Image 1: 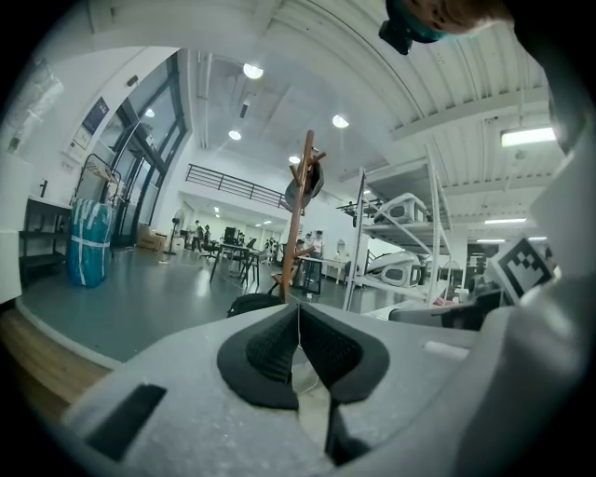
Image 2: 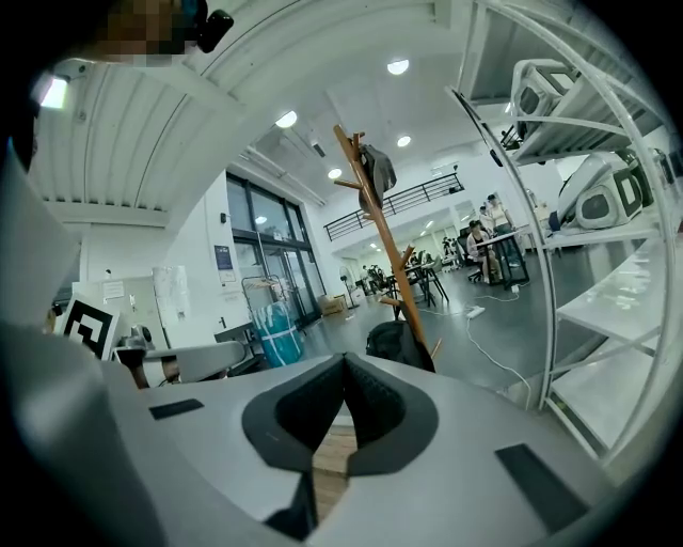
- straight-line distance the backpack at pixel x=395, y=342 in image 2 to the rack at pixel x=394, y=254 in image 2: 0.27 meters
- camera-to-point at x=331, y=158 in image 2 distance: 4.70 meters
